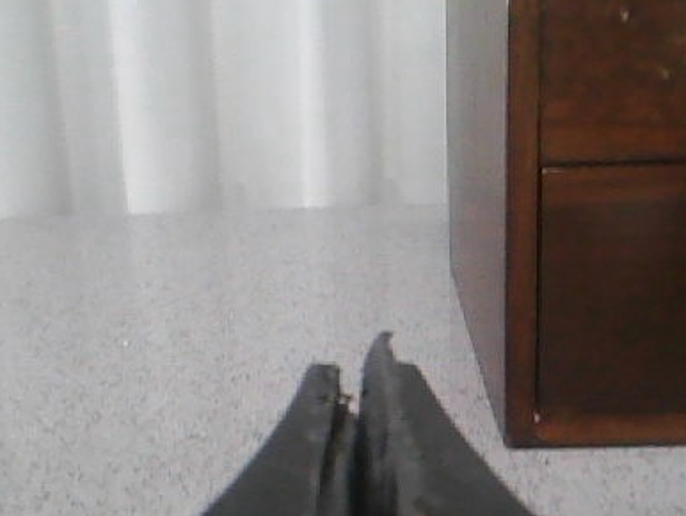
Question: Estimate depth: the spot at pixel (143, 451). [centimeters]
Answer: 36.9 centimeters.

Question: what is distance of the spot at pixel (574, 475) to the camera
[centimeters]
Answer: 33.4 centimeters.

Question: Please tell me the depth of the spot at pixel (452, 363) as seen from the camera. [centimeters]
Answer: 43.8 centimeters.

